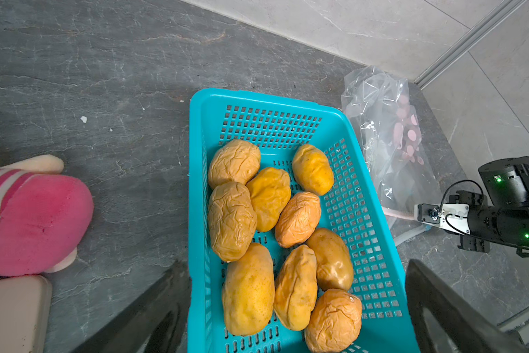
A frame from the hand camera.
Prompt: After a quarter turn to the right, which edge would the pink striped plush toy be closer to, the top or bottom?
Response: Top.

Prompt: As a diptych made by cutting this image in two, which panel shows the pink striped plush toy, left or right?
Response: Left.

